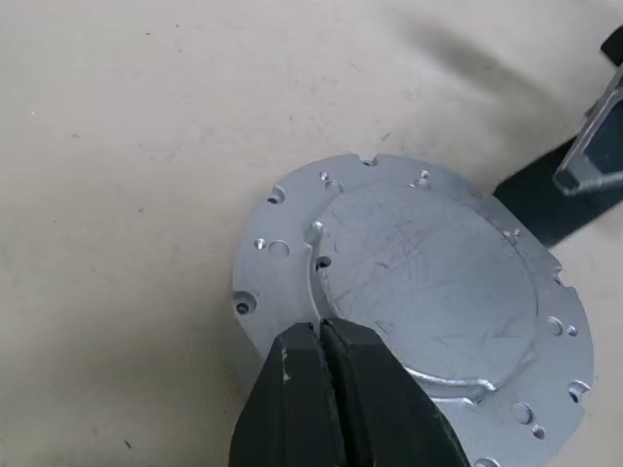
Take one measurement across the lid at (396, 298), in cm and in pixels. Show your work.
True size ≈ 9.3 cm
Opposite edges: (243, 237), (593, 377)
Apparent size = √((593 − 243)² + (377 − 237)²) = 377 px
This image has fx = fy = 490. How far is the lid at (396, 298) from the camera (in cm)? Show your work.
Depth = focal length × true size ÷ apparent size = 490 × 9.3 ÷ 377 = 12.1 cm
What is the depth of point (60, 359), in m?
0.12
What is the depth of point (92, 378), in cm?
11.9
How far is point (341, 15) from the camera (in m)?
0.23
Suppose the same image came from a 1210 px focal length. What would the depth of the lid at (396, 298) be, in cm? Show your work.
Depth = focal length × true size ÷ apparent size = 1210 × 9.3 ÷ 377 = 29.8 cm
